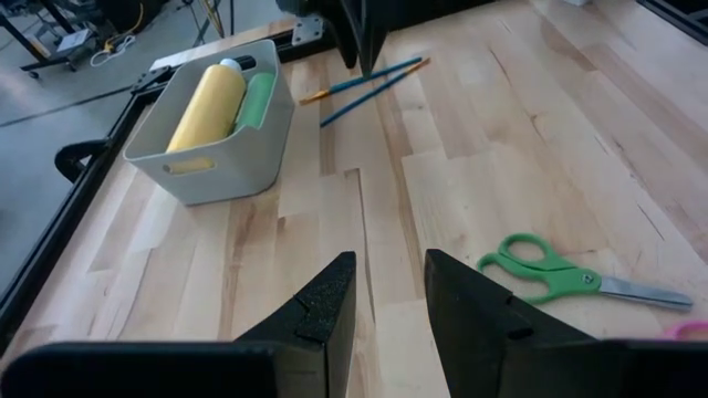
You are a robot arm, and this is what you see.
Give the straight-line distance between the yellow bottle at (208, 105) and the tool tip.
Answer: 0.342 m
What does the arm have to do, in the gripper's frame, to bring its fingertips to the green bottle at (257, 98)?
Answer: left: 0.127 m / up: 0.027 m / forward: 0.333 m
